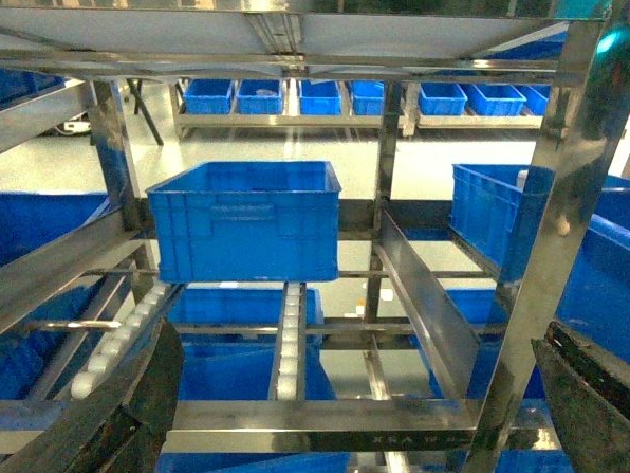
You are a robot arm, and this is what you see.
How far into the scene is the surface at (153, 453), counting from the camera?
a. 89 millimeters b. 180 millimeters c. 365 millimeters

a

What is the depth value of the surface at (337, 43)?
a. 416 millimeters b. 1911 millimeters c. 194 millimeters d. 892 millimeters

a

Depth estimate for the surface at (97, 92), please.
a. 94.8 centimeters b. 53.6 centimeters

a

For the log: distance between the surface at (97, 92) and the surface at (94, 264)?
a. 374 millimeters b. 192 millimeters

a

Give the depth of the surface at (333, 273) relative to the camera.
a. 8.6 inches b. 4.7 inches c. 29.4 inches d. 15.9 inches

c

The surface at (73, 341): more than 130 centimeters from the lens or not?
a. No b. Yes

a

